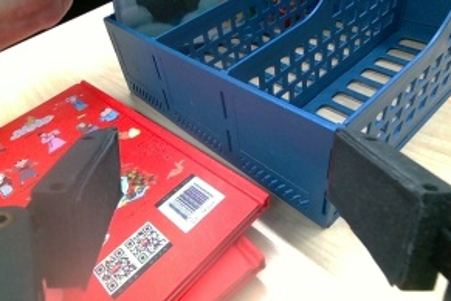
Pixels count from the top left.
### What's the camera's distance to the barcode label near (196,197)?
I'd estimate 8.4 in.

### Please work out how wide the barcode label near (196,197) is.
I'd say 1.3 in.

